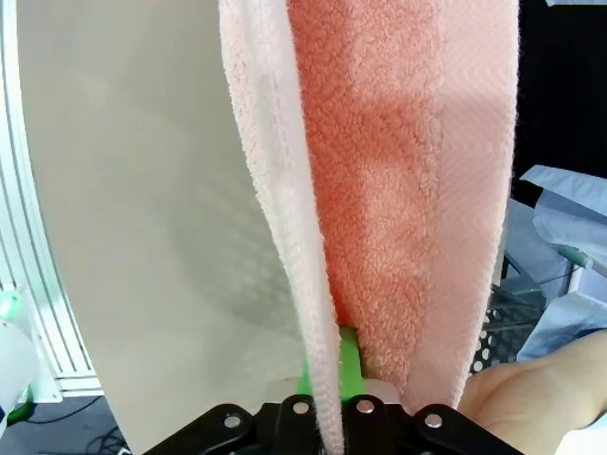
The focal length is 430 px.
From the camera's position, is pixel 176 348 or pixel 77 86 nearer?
pixel 77 86

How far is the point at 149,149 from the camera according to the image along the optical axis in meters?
0.441

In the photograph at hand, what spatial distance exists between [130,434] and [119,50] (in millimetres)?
529

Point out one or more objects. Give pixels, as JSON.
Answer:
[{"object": "towel", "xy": [387, 156]}]

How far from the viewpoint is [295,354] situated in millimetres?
563

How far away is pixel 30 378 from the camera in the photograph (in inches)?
24.23

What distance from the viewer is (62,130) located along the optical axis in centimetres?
41.4

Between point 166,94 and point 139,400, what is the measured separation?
41.3cm

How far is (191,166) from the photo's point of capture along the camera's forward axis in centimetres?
45.6

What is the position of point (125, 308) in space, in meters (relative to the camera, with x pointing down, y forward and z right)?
(0.099, 0.497, -0.222)

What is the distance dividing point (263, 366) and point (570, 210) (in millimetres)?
440

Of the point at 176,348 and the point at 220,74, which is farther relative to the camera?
the point at 176,348

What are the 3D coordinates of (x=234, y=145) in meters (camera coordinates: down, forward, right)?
(-0.089, 0.457, -0.075)

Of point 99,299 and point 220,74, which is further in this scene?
point 99,299

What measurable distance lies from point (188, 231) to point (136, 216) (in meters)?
0.063

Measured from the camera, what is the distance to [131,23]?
392 mm

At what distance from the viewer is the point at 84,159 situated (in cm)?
43.0

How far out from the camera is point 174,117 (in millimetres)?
435
